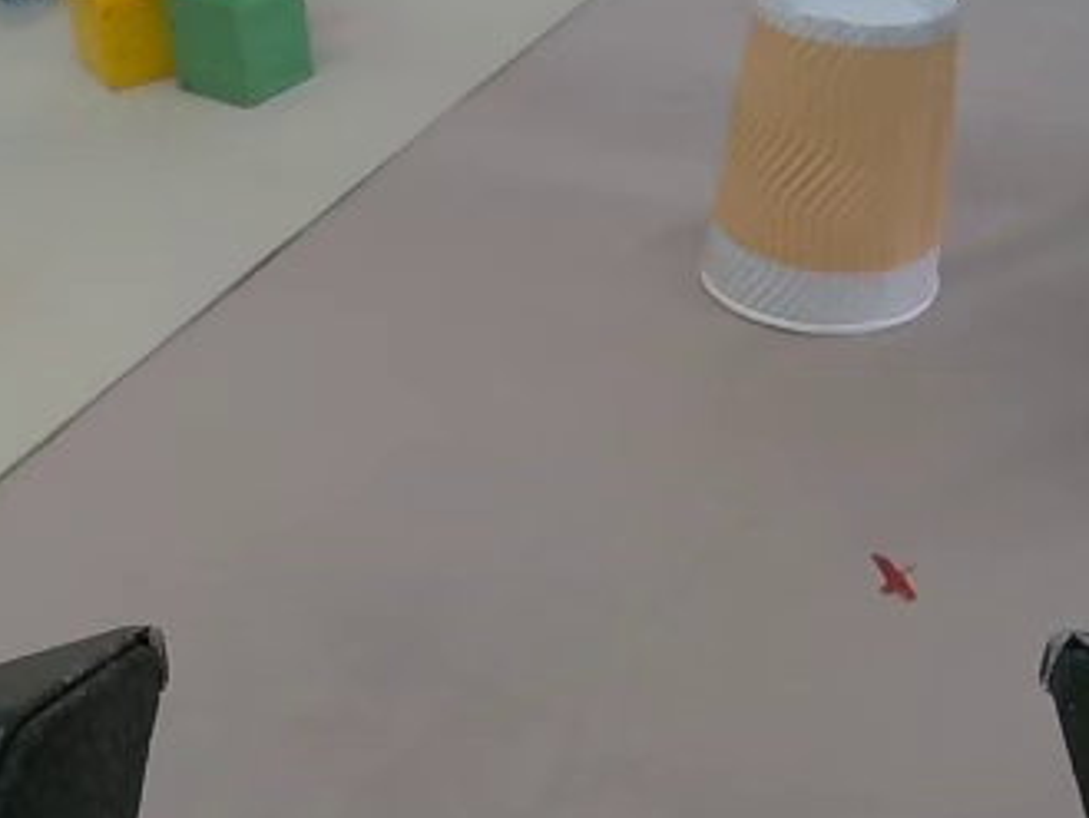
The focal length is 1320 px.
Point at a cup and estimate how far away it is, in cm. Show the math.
Pixel: (835, 177)
Edge pixels: (731, 137), (948, 159)
Span in the image = √((948 - 731)² + (159 - 137)²) = 218 px
Real span ≈ 5.9 cm
Depth = focal length · real span / span in the image = 1320 · 5.9 / 218 = 35.7 cm
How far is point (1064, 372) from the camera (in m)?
0.355
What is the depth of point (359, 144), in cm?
47.8
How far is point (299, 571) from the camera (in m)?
0.309
